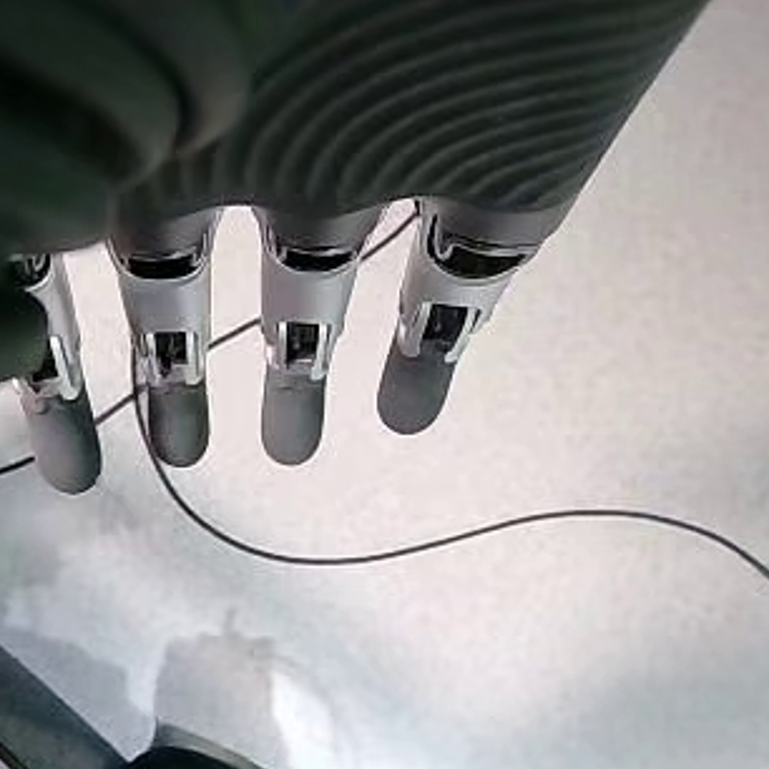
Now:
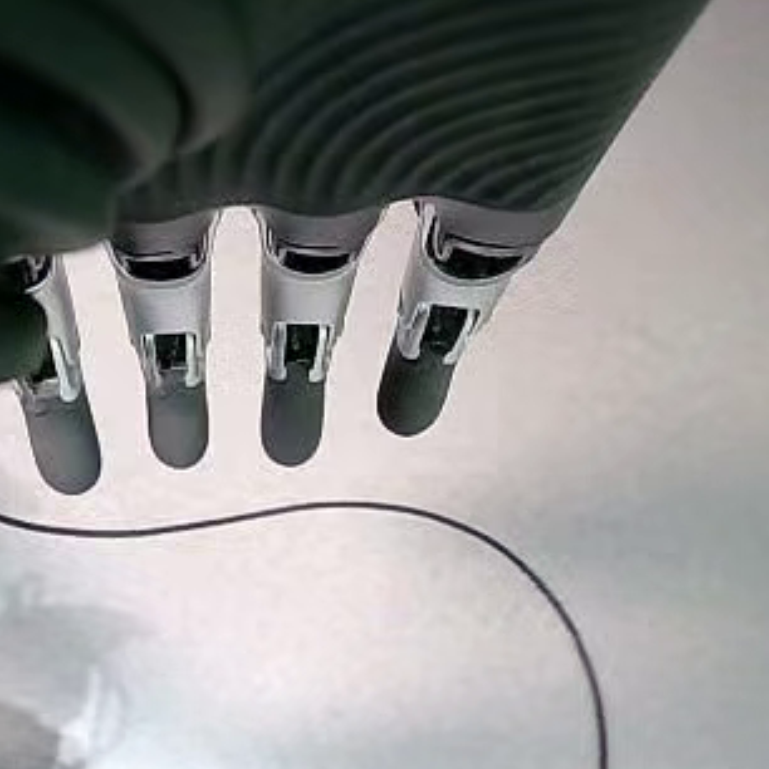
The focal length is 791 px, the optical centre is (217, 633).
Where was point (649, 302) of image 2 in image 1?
out of view
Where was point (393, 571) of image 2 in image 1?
[614, 569]
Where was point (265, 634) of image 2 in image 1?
[496, 634]
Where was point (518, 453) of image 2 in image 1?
[734, 448]
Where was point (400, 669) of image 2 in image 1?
[628, 657]
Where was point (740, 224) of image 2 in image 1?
out of view
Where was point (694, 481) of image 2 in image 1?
out of view
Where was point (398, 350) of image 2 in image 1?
on the gripper
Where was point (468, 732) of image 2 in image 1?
[701, 711]
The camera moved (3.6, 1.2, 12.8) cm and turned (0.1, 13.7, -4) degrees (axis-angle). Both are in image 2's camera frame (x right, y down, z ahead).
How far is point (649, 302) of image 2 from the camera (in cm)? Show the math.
Same point in image 1: out of view, so can't triangulate
Depth by eye ≈ 65.3 cm
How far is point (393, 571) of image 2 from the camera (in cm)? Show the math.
Same point in image 1: (614, 569)
Lens distortion: small
With the camera's turn undone = (614, 569) rotated by (-0.1, -13.7, 4) degrees = (402, 595)
Disparity in y = 595 - 571 = 24 px
Pixels from centre = 595 - 633 = -38 px
Depth = (focal length × move down - pixels from centre × move ahead) / disparity = (791 × 1.2 - (-38) × 12.8) / 24 = (949.2 - (-486.4)) / 24 = 1435.6 / 24 = 59.8 cm
